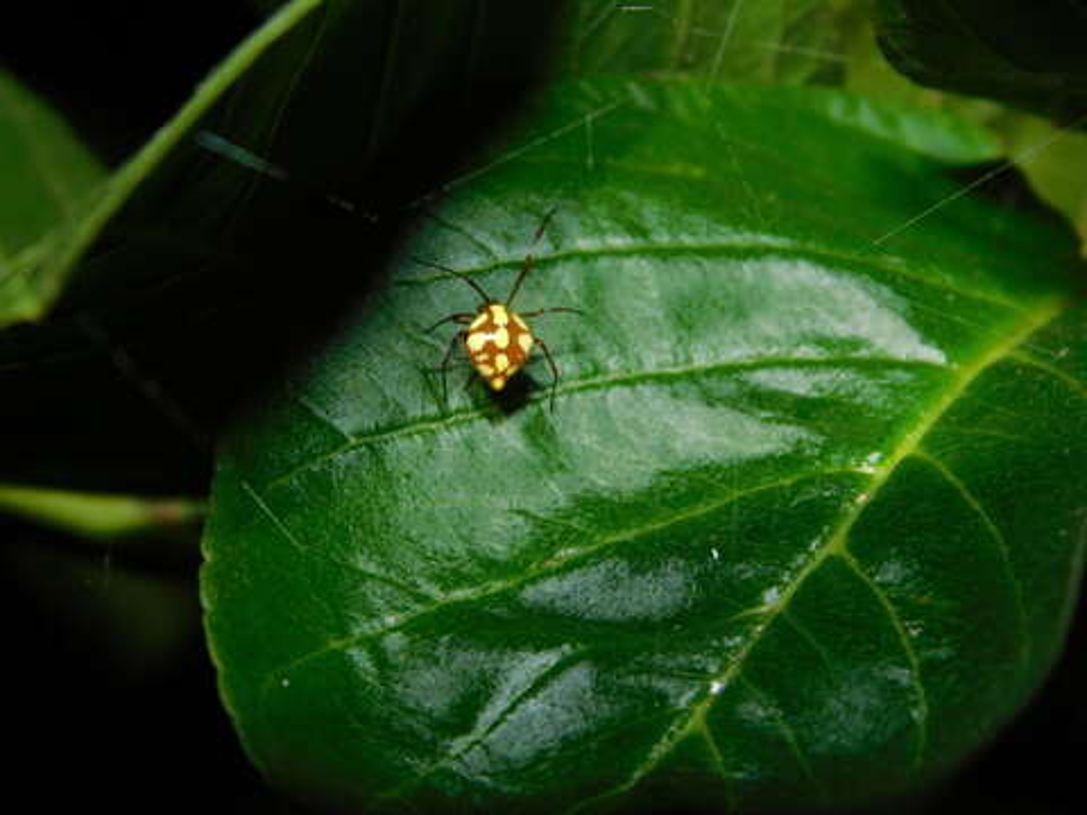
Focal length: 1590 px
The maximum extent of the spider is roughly 16 mm.
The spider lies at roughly 119 mm from the camera.
